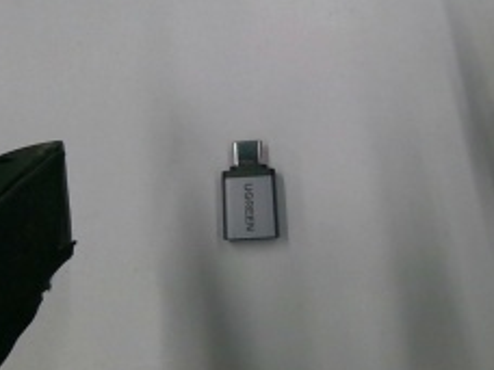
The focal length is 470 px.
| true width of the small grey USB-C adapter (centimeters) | 1.3 |
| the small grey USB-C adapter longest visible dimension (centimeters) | 2.6 |
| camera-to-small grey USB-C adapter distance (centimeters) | 12.5 |
